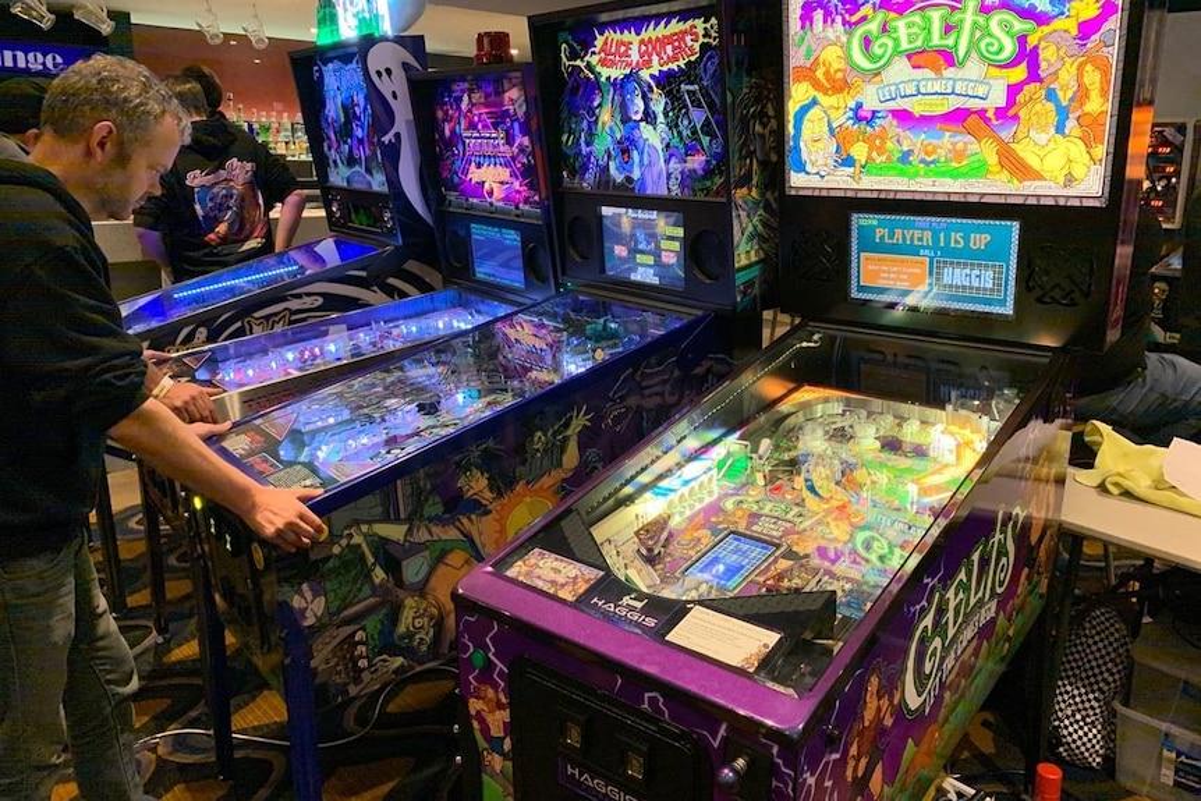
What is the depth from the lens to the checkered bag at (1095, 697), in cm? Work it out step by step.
Edge pixels: (1107, 606), (1076, 766)
Physical size parallel to the image plane ≈ 39.2 cm
Size in the image = √((1107 − 1076)² + (766 − 606)²) = 163 px
Focal length ≈ 890 px
Depth = focal length × physical size ÷ size in the image = 890 × 39.2 ÷ 163 = 214.0 cm
